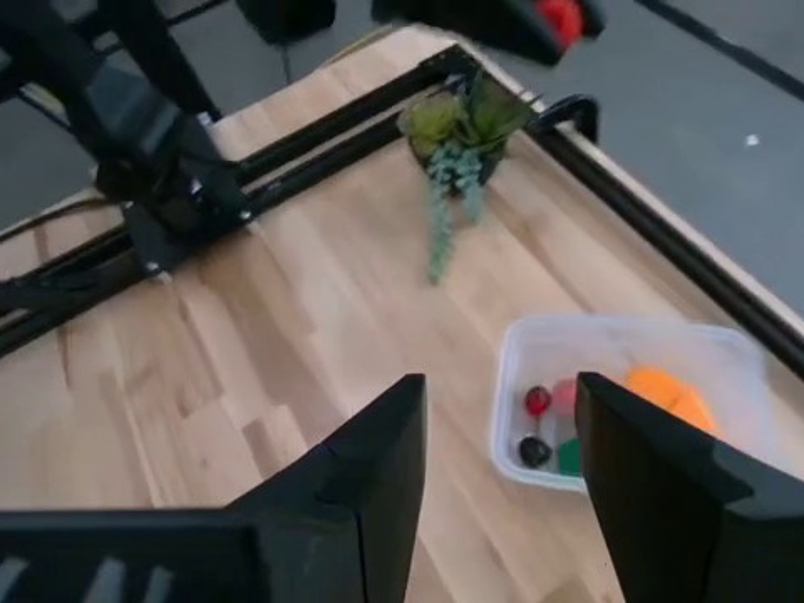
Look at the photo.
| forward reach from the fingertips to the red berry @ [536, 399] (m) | 0.29 |
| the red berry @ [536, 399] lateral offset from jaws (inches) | right by 2 |
